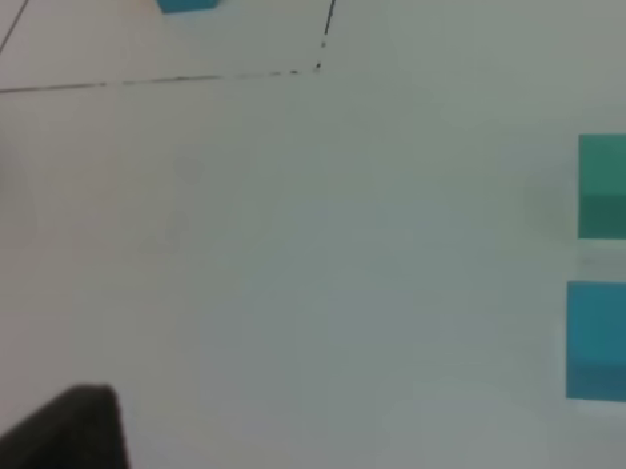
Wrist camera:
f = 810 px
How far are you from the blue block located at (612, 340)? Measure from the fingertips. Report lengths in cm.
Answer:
Looks like 25.4 centimetres.
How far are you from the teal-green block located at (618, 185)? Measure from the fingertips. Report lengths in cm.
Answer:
Looks like 31.2 centimetres.
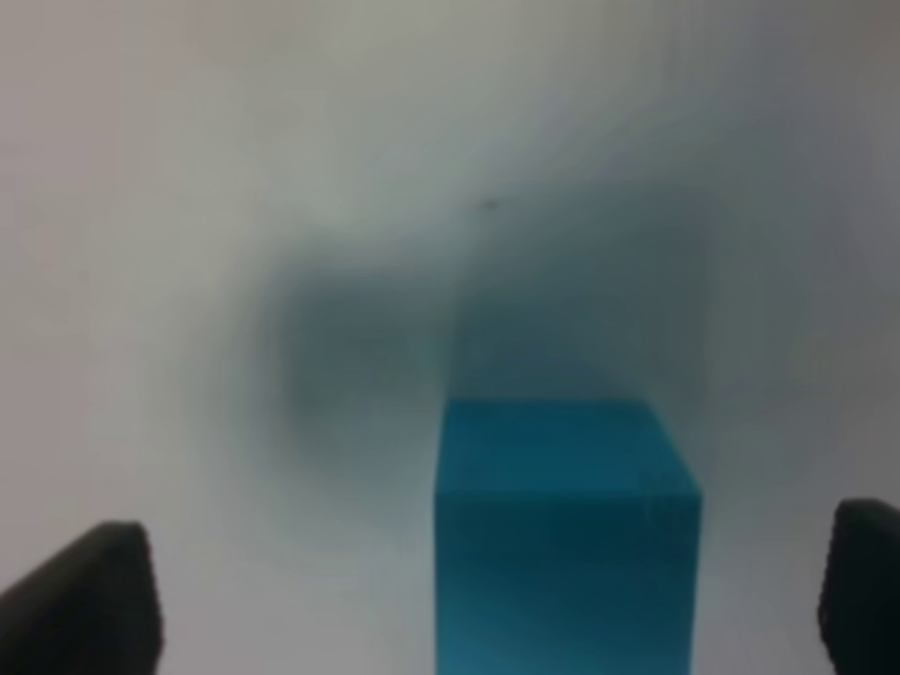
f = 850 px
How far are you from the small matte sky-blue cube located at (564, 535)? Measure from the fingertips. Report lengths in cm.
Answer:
Looks like 1.6 centimetres.
